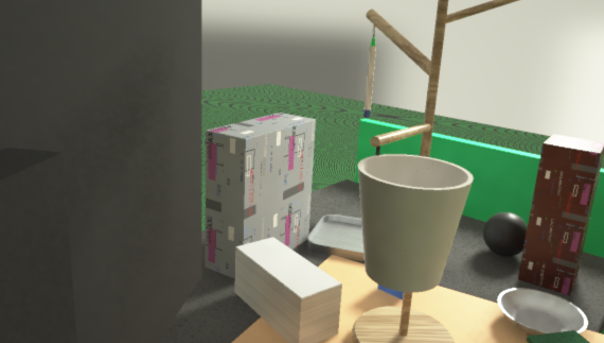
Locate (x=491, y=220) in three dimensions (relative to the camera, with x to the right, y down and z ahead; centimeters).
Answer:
(28.7, 7.4, 76.8)

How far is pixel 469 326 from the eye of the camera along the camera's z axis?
59.5cm

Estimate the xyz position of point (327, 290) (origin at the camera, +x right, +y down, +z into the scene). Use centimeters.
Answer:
(2.8, 12.5, 53.9)

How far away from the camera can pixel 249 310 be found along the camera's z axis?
1.995ft

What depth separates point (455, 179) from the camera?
350 mm

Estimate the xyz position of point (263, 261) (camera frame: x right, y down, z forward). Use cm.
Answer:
(-4.4, 10.3, 58.8)

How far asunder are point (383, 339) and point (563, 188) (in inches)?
12.30

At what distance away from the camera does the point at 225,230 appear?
2.175ft

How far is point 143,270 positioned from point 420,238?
205 millimetres

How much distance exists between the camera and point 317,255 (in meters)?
0.75

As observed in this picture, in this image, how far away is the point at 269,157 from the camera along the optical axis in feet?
2.17

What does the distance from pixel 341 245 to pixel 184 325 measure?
28.4 centimetres

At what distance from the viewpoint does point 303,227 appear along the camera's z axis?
0.78m

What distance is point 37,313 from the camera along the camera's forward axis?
8.43 inches

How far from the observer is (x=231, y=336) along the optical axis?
1.839ft

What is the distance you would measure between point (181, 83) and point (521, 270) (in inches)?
21.06
